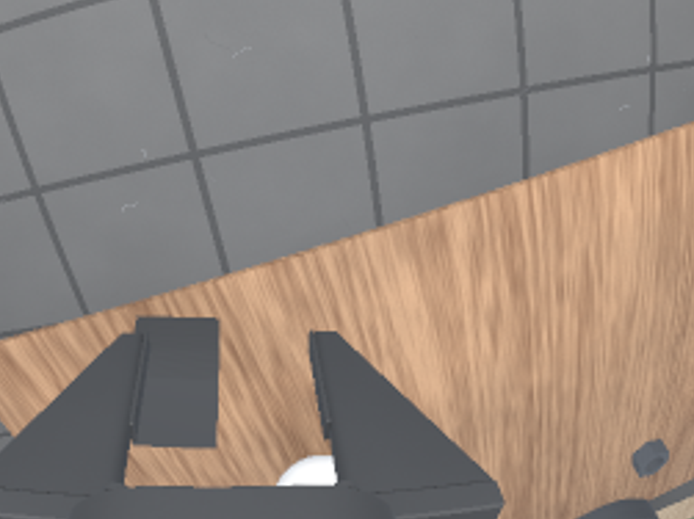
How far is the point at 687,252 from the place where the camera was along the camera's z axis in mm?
239

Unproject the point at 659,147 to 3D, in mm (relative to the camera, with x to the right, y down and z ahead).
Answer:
(120, -39, 209)

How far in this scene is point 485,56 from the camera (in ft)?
0.60

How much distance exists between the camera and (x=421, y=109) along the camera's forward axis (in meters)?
0.19

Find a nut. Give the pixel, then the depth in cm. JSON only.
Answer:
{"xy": [651, 456], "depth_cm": 29.9}

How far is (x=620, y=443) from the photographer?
0.30 metres

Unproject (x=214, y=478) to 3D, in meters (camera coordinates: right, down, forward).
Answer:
(-0.057, 0.101, 0.260)

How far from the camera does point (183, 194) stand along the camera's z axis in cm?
18.9

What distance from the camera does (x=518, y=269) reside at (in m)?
0.23

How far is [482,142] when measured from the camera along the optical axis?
0.20 metres

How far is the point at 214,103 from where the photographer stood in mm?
175

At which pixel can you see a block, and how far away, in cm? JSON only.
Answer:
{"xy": [181, 382], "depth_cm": 18.4}
